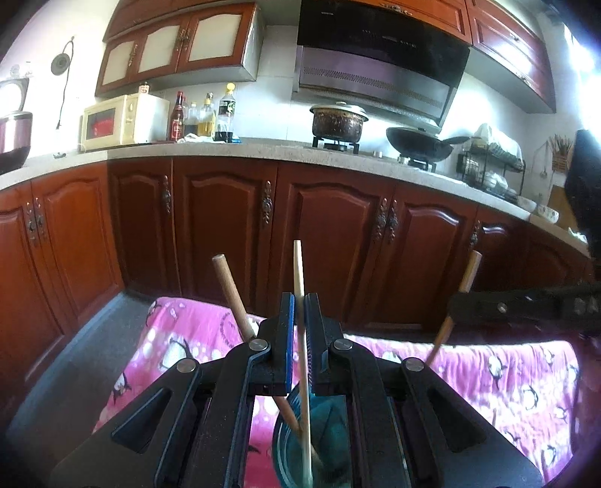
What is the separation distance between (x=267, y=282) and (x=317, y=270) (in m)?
0.203

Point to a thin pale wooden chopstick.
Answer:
(299, 270)

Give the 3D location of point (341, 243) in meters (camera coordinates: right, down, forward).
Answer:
(0.156, -0.007, 0.811)

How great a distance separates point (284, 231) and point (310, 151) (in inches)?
11.23

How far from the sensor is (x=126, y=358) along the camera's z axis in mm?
683

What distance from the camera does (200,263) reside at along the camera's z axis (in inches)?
34.72

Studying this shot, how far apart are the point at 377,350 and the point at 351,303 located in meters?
0.665

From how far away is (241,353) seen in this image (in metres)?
0.072

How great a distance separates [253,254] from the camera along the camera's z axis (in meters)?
0.850

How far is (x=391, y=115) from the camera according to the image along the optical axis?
1075mm

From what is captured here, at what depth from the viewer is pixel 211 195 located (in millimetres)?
770

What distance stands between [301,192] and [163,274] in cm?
71.1

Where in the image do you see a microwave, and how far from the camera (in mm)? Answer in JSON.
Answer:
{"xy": [123, 122], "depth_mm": 808}

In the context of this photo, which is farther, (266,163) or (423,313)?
(423,313)

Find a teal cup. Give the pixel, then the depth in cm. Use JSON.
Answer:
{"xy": [330, 443], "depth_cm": 13.9}

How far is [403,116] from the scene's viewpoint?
41.95 inches

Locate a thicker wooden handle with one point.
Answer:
(228, 293)

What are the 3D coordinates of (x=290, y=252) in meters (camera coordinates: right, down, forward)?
(-0.023, 0.026, 0.837)

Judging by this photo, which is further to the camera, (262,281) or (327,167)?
(262,281)

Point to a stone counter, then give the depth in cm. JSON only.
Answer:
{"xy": [262, 150], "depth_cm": 69.2}

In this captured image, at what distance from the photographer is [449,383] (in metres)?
0.225

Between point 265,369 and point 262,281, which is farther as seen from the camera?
point 262,281
